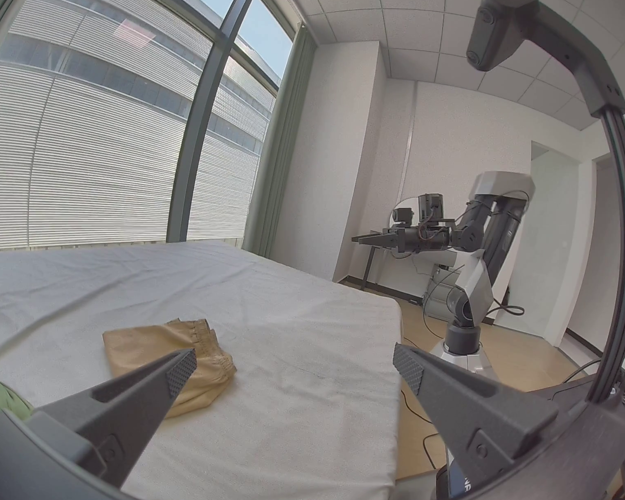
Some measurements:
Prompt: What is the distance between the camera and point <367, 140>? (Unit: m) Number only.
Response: 2.14

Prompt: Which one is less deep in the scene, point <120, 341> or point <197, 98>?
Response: point <120, 341>

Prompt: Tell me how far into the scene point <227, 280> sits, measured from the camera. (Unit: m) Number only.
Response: 0.91

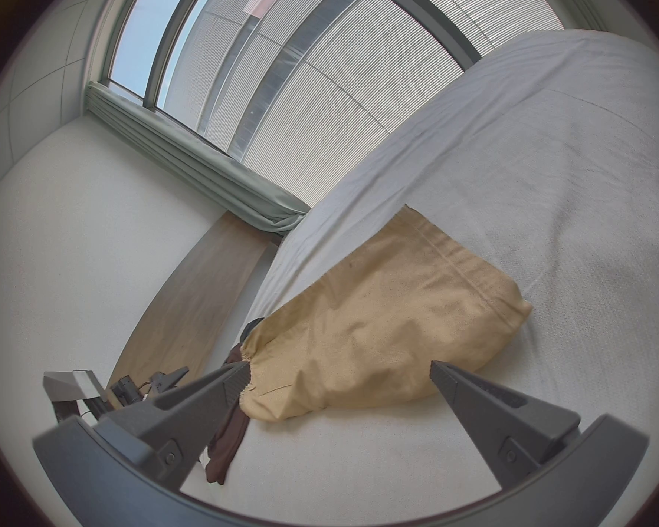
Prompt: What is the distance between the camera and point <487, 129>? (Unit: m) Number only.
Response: 0.23

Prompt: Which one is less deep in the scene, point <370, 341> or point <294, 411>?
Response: point <370, 341>

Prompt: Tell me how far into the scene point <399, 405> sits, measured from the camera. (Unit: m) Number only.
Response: 0.14

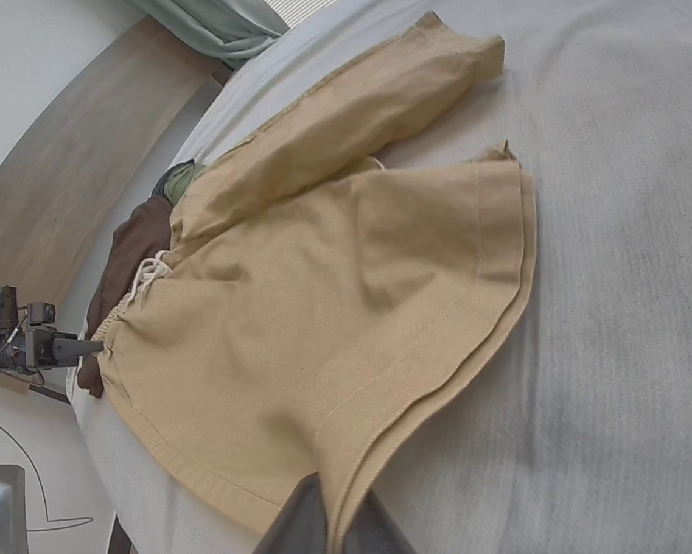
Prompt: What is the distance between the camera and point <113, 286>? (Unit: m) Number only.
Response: 0.49

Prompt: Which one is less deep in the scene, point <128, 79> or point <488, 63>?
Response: point <488, 63>

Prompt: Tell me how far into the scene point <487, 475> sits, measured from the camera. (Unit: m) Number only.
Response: 0.10

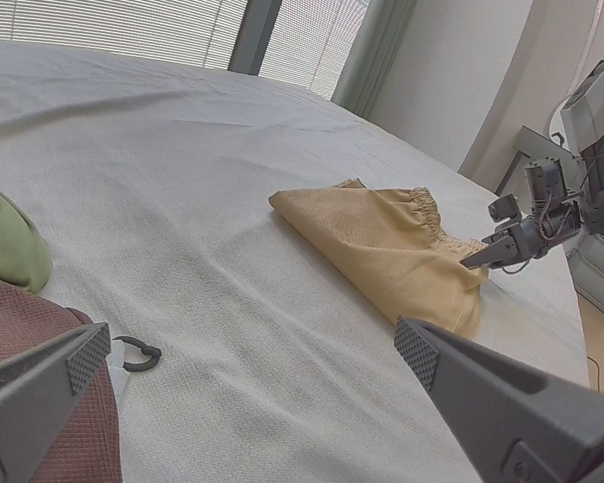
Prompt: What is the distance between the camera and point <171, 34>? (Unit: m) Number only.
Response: 1.03

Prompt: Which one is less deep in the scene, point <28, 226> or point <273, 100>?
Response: point <28, 226>

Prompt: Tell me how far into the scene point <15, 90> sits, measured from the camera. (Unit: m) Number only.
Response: 0.32

